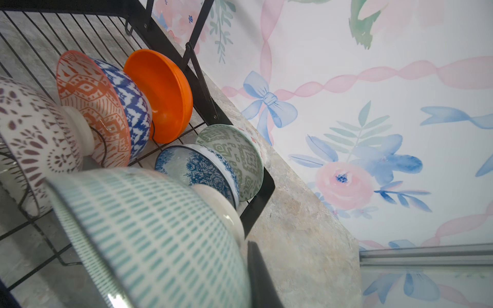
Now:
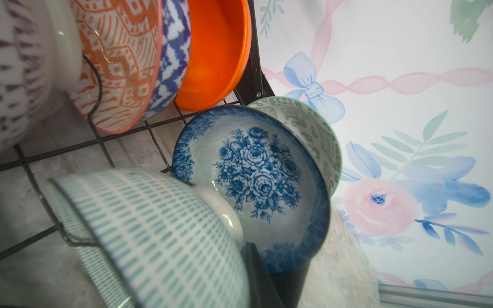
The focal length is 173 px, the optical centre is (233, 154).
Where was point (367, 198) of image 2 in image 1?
[333, 179]
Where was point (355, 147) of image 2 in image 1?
[312, 139]
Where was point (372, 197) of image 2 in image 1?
[337, 177]
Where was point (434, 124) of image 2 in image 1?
[364, 113]
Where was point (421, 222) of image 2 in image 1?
[379, 192]
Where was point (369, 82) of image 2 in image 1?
[309, 87]
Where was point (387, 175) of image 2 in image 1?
[342, 157]
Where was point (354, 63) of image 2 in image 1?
[294, 74]
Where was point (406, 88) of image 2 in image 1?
[336, 88]
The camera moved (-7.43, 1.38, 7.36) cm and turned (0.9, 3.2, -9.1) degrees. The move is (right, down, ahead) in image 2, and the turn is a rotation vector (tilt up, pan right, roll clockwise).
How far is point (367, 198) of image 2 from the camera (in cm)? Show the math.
In image 1: (333, 179)
Lens distortion: small
Corrected for the turn = (333, 179) rotated by (-0.9, -3.2, 9.1) degrees = (316, 195)
Parallax in x = 316 - 367 = -51 px
Pixels from centre = 316 - 233 = 83 px
Depth = (focal length · move right - pixels from centre · move ahead) / parallax = (173 · (-7.43) - 83 · 7.36) / (-51) = (-1285.39 - 610.88) / (-51) = -1896.27 / (-51) = 37.2 cm
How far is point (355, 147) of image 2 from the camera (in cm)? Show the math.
In image 1: (312, 139)
Lens distortion: small
Corrected for the turn = (312, 139) rotated by (-0.9, -3.2, 9.1) degrees = (302, 154)
Parallax in x = 302 - 355 = -53 px
Pixels from centre = 302 - 233 = 69 px
Depth = (focal length · move right - pixels from centre · move ahead) / parallax = (173 · (-7.43) - 69 · 7.36) / (-53) = (-1285.39 - 507.84) / (-53) = -1793.23 / (-53) = 33.8 cm
